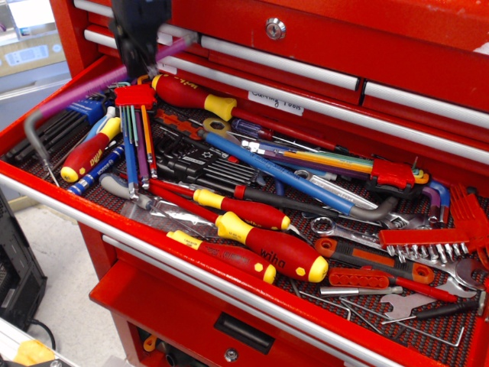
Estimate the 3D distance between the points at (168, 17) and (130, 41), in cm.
4.6
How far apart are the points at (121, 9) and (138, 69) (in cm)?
6.6
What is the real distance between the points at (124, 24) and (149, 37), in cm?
2.5
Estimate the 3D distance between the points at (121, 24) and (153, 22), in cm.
2.9
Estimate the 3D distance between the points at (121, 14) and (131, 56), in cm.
3.9
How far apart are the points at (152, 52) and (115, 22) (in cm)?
6.9
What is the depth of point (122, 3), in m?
0.401
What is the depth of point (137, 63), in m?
0.446
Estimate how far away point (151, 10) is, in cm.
41.9
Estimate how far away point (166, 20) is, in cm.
43.6
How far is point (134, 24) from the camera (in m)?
0.423
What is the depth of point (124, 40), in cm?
46.5
